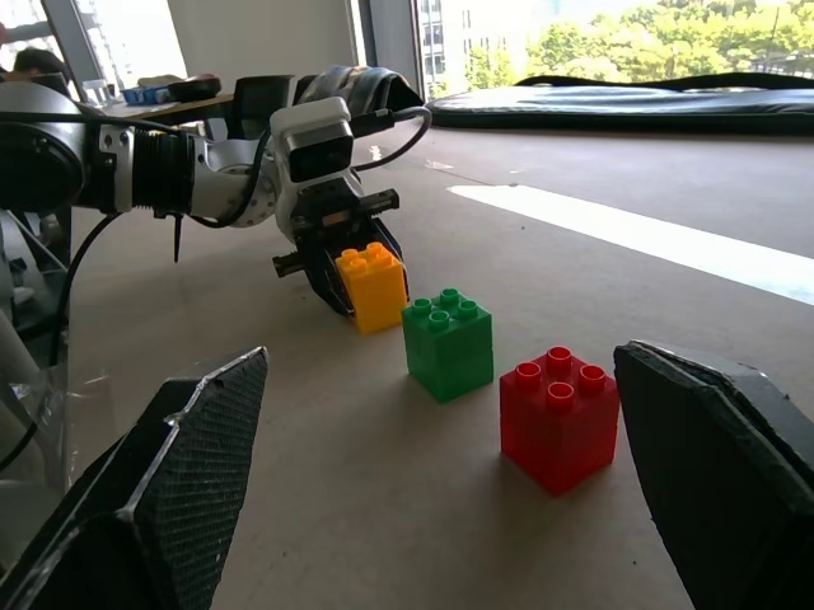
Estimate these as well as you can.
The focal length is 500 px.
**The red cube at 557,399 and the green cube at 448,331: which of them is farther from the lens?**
green cube

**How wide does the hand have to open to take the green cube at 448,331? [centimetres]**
4.2

